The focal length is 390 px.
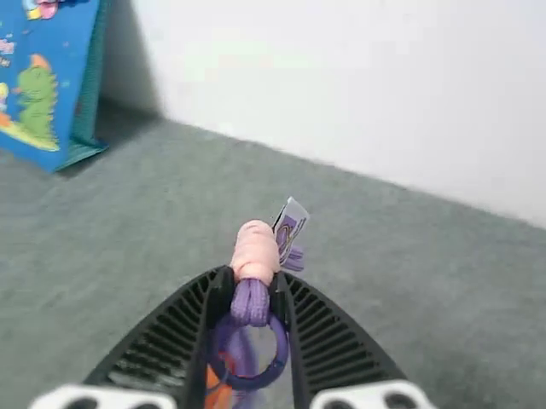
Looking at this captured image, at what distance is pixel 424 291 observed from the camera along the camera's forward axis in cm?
34.0

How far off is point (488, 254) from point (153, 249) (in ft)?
1.047

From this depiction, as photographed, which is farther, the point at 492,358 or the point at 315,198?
the point at 315,198

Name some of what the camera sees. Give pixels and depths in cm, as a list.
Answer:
- white wall (358, 95): 38.0 cm

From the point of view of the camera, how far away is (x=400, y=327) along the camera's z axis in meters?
0.322

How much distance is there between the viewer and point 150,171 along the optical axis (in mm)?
474

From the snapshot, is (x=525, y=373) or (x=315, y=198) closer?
(x=525, y=373)

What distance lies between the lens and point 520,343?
0.302m

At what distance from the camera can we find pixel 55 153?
47.1 centimetres

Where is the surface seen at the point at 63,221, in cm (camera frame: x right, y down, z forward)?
(-22.3, 2.4, 42.5)

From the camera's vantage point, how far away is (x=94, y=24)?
421 millimetres

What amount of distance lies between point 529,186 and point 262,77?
0.926ft

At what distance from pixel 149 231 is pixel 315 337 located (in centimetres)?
34.5

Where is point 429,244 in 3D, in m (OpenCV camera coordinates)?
(0.153, 0.042, 0.368)

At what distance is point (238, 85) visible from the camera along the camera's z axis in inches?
17.06

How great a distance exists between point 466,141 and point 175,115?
0.350 meters

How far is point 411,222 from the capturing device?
385mm
